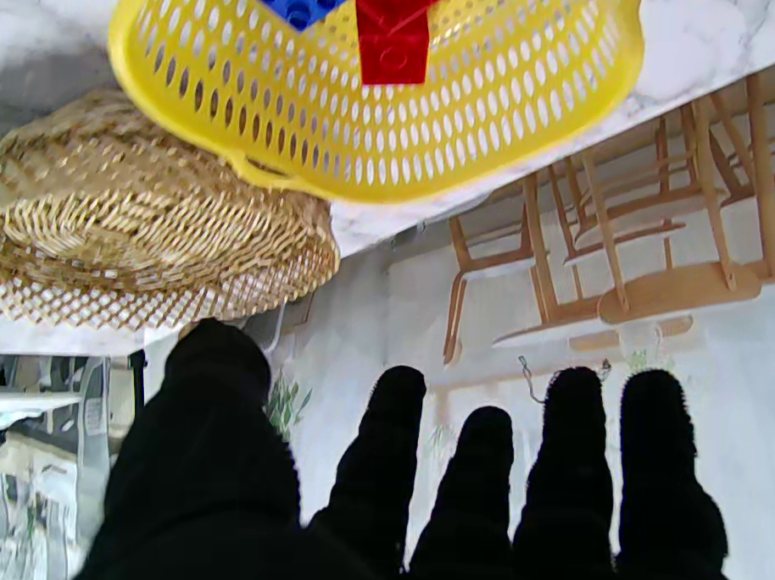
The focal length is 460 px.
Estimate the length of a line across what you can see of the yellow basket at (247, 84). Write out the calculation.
True size ~ 18.8 cm
Edge pixels: (132, 98), (622, 98)
Size in pixels = 622 - 132 = 490 px
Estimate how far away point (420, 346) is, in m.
0.756
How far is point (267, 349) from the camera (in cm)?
95.6
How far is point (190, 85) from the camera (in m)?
0.181
